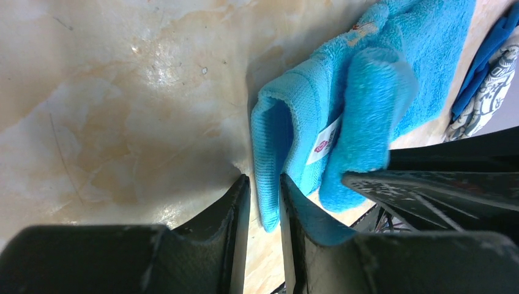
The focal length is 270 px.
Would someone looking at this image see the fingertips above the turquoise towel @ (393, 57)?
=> No.
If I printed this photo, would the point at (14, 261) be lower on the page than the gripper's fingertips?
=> Yes.
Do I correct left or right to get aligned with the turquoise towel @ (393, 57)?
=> The side of the gripper that the turquoise towel @ (393, 57) is on is the right.
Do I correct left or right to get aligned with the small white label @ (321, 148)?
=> The side of the gripper that the small white label @ (321, 148) is on is the right.
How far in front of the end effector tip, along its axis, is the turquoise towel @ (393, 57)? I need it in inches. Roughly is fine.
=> The forward distance from the fingertips along the gripper's axis to the turquoise towel @ (393, 57) is 1 in.
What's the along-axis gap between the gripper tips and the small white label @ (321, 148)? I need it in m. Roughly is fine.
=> The gripper's remaining advance to be level with the small white label @ (321, 148) is 0.01 m.
